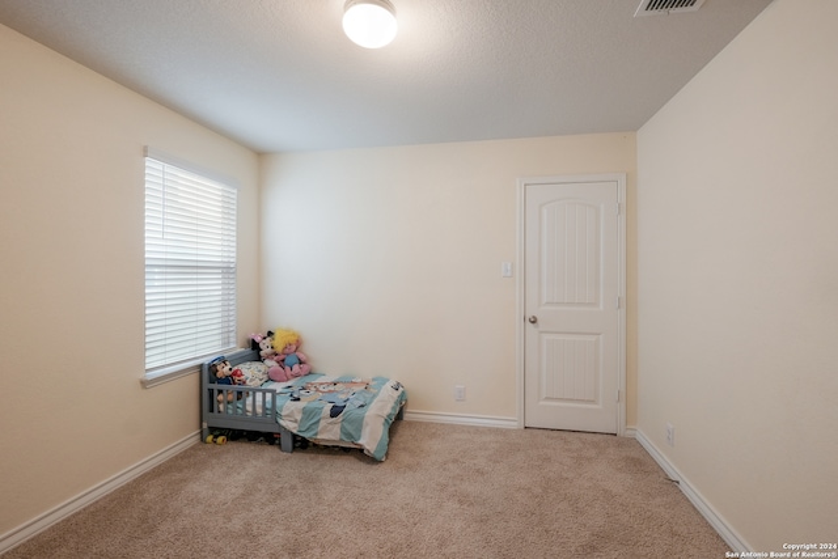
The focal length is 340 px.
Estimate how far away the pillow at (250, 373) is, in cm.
283.4
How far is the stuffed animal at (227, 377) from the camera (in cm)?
261.9
